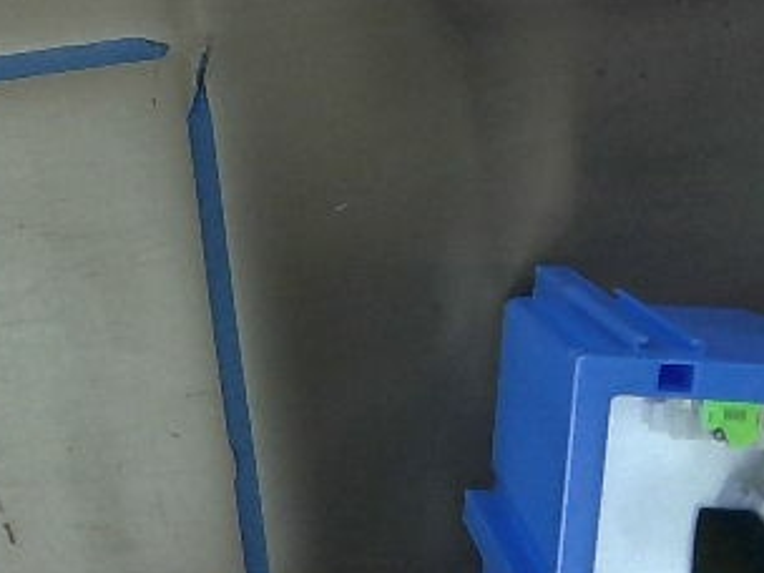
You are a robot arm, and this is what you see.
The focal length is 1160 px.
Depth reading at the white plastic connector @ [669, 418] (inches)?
17.3 inches.

